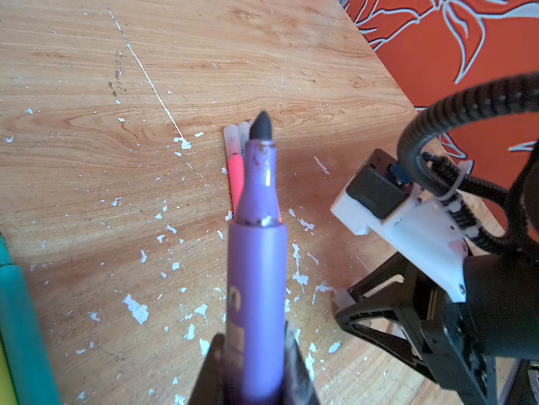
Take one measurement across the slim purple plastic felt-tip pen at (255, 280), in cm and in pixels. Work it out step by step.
Actual size ≈ 1.4 cm
Opposite edges: (227, 280), (286, 281)
Size in pixels = √((286 - 227)² + (281 - 280)²) = 59 px
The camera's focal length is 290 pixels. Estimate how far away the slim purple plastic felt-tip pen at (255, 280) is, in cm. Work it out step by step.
Depth = focal length × actual size / size in pixels = 290 × 1.4 / 59 = 6.9 cm
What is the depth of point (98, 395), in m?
0.160
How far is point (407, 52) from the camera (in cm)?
66.8
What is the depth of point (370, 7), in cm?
71.5
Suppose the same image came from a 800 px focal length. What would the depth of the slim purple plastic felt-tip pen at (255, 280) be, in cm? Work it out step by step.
Depth = focal length × actual size / size in pixels = 800 × 1.4 / 59 = 19.0 cm
